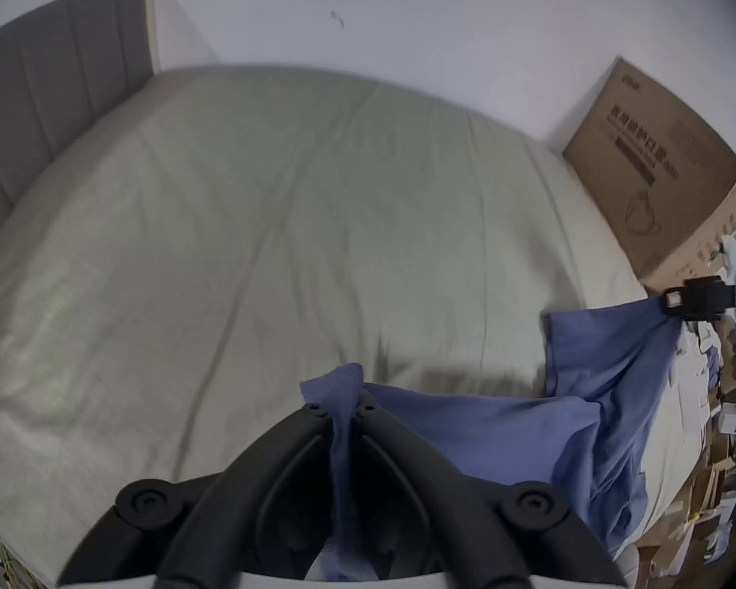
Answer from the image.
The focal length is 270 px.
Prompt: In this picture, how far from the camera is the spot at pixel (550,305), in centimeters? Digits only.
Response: 35.3

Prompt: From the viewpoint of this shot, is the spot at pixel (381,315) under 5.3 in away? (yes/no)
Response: no

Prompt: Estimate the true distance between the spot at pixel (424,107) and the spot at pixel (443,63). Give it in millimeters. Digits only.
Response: 213

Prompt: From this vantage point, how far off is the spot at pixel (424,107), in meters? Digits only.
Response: 0.595

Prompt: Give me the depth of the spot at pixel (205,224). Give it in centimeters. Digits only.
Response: 27.1

